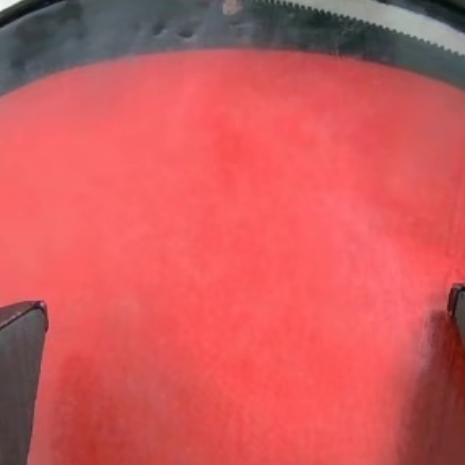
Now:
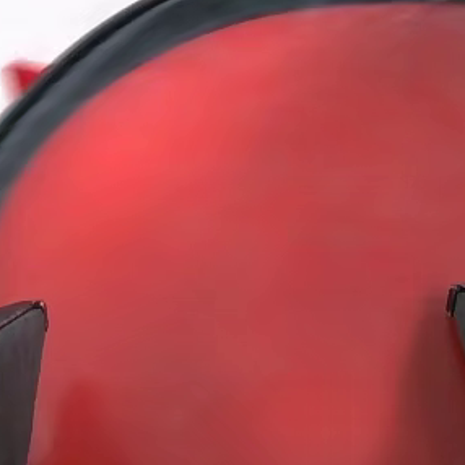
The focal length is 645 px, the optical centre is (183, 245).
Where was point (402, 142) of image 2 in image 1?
[213, 182]
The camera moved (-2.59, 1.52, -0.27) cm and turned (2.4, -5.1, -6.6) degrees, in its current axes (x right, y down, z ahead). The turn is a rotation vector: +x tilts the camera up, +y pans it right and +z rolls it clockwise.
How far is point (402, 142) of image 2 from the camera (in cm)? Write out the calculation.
Same point in image 1: (213, 182)
Lens distortion: small
With the camera's turn undone = (213, 182) rotated by (-2.4, 5.1, 6.6) degrees = (276, 216)
Shift in x = 276 - 402 = -126 px
Pixels from centre = 276 - 183 = 93 px
Depth = (focal length * move right - pixels from centre * move ahead) / shift = (645 * (-2.59) - 93 * (-0.27)) / (-126) = (-1670.55 - (-25.11)) / (-126) = -1645.44 / (-126) = 13.1 cm
